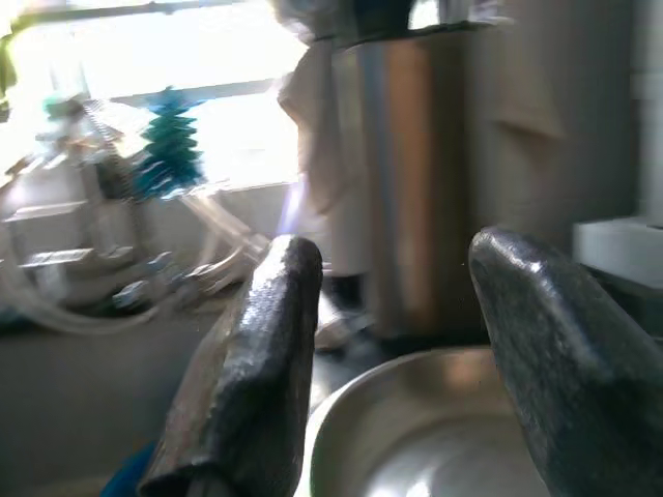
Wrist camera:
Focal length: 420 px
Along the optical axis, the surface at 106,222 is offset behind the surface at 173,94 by thirteen centimetres.
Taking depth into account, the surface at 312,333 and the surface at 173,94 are thirty-three centimetres apart.
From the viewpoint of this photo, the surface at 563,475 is six centimetres away.
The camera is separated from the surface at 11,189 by forty-eight centimetres.
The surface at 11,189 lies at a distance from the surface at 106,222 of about twelve centimetres.
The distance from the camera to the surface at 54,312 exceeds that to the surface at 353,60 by sixteen centimetres.
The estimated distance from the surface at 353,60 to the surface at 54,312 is forty-two centimetres.
